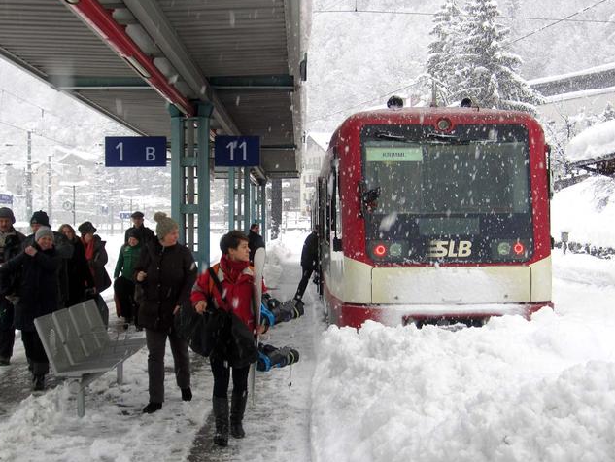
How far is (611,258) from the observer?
2621 cm

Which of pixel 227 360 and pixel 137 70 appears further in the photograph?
pixel 137 70

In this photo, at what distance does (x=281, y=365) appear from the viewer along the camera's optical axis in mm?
5425

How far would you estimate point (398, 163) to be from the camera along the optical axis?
7.19m

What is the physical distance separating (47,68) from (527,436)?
9653mm

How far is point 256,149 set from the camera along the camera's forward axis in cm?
1330

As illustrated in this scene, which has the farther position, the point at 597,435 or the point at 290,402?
the point at 290,402

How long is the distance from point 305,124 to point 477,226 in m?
10.2

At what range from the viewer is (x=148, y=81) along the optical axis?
8867 millimetres

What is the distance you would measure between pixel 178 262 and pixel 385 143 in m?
2.70

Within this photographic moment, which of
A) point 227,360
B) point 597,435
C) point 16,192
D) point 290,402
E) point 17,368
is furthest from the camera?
point 16,192

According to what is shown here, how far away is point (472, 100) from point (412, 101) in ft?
161

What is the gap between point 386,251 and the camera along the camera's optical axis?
705 cm

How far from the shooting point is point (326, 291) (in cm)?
956

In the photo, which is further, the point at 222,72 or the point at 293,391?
the point at 222,72

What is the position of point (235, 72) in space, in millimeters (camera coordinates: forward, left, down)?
(10778, 1187, -2620)

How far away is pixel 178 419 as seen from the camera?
18.2ft

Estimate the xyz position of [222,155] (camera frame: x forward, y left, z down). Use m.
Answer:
(13.33, 1.73, -1.55)

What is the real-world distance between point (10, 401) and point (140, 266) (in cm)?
179

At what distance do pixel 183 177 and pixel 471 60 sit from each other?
102ft

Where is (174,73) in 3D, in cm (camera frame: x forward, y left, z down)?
(947, 193, -228)

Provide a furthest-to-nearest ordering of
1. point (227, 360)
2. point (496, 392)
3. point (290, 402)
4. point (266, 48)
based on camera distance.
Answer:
point (266, 48) → point (290, 402) → point (227, 360) → point (496, 392)

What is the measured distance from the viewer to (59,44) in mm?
8950
